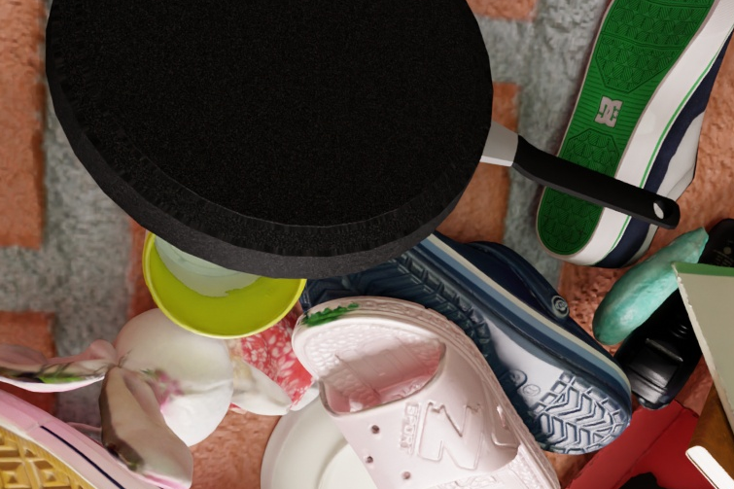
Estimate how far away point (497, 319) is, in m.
0.53
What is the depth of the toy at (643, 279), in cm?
60.8
